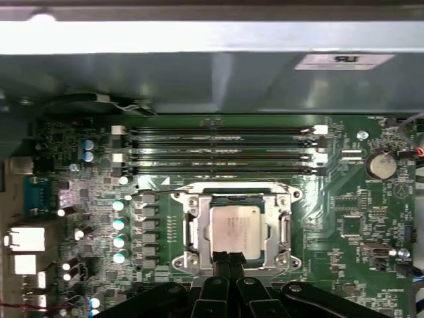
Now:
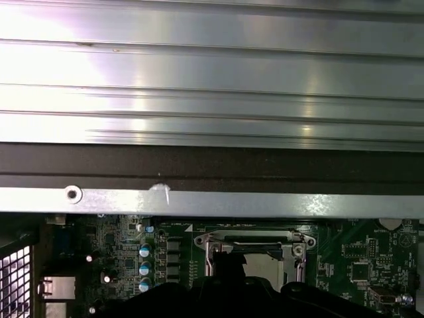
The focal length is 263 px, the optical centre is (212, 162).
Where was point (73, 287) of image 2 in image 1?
[42, 238]
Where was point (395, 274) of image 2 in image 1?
[390, 228]
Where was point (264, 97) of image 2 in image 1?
hidden
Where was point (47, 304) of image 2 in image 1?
[16, 256]
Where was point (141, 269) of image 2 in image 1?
[116, 223]
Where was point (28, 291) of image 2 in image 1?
out of view
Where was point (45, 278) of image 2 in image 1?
[12, 229]
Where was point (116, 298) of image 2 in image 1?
[93, 257]
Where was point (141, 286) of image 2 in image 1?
[116, 241]
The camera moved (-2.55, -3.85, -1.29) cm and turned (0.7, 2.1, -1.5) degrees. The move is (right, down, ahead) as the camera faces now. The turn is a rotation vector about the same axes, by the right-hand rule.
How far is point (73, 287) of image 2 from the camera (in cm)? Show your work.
Match in image 1: (42, 238)
Lens distortion: small
Without the rotation = (42, 238) rotated by (-0.7, -2.1, 1.5) degrees = (25, 239)
Disparity in x = 25 - 73 = -48 px
Pixels from centre = 25 - 212 = -187 px
Depth = (focal length · move right - pixels from centre · move ahead) / disparity = (263 · (-2.55) - (-187) · (-1.29)) / (-48) = (-670.65 - 241.23) / (-48) = -911.88 / (-48) = 19.0 cm
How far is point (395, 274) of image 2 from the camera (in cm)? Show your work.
Match in image 1: (390, 228)
Lens distortion: small
Without the rotation = (390, 228) rotated by (-0.7, -2.1, 1.5) degrees = (375, 234)
Disparity in y = 234 - 274 = -40 px
Pixels from centre = 234 - 162 = 72 px
Depth = (focal length · move down - pixels from centre · move ahead) / disparity = (263 · (-3.85) - 72 · (-1.29)) / (-40) = (-1012.55 - (-92.88)) / (-40) = -919.67 / (-40) = 23.0 cm
